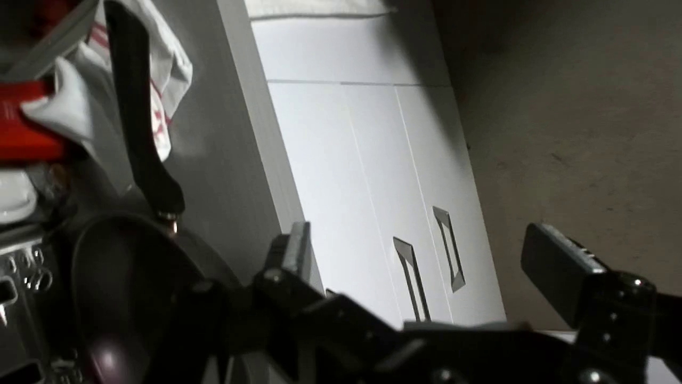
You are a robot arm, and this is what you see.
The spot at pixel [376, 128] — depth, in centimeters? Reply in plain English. The estimated depth of the spot at pixel [376, 128] from the camera is 73.0 centimeters.
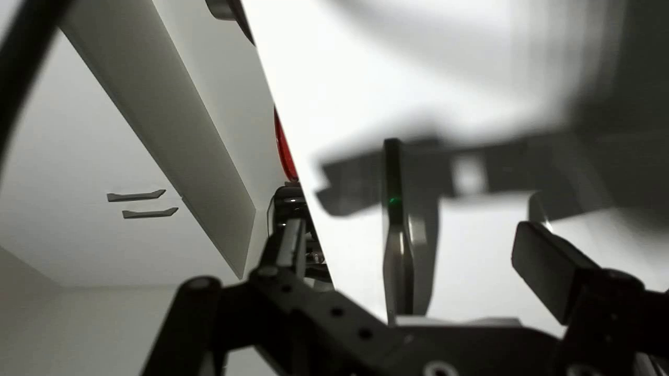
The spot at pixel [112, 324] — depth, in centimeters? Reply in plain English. The estimated depth of the spot at pixel [112, 324] from the camera is 142.6 centimeters.
